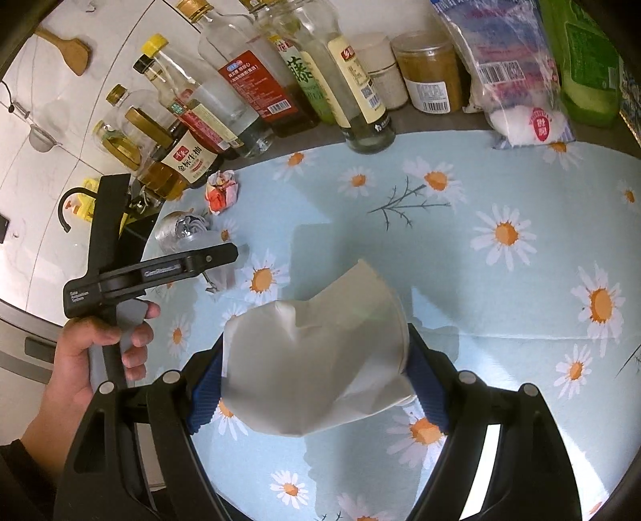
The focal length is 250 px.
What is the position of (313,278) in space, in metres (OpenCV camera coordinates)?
(-0.003, 0.011, 0.209)

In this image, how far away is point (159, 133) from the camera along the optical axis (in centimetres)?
28.2

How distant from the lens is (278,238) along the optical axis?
9.76 inches

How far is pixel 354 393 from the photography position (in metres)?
0.091

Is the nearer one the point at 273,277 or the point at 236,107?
the point at 273,277

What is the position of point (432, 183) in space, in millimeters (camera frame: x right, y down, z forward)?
(97, -70, 185)

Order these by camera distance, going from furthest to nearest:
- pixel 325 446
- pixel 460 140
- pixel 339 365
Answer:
pixel 460 140 → pixel 325 446 → pixel 339 365

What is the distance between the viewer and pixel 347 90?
0.165 meters

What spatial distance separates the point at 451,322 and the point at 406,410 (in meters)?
0.066

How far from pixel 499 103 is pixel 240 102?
29.8 centimetres

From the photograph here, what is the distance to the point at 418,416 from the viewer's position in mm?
131

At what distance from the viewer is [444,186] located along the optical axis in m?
0.178

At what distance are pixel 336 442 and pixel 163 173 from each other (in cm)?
51.9

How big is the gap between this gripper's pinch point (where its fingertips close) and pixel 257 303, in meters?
0.117

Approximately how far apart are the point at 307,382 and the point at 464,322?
112mm

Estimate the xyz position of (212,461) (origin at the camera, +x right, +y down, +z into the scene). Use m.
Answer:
(-0.115, 0.215, 0.187)

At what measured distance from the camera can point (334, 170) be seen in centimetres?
24.5

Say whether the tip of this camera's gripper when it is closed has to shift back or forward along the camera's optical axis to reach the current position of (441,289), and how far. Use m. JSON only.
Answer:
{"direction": "forward", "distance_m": 0.025}

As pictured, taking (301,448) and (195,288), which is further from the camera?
(195,288)

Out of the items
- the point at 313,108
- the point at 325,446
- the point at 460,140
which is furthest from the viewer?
the point at 313,108

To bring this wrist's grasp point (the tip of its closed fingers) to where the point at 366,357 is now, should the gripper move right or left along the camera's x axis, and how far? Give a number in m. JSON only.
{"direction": "right", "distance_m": 0.019}

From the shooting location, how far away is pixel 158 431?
0.147 feet

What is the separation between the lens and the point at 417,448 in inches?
4.75

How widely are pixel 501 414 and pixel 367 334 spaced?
63mm

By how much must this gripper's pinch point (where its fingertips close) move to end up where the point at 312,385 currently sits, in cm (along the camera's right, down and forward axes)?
(-0.3, 1.2, -3.8)

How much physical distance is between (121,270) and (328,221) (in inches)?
7.06

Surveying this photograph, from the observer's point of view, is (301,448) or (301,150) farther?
(301,150)
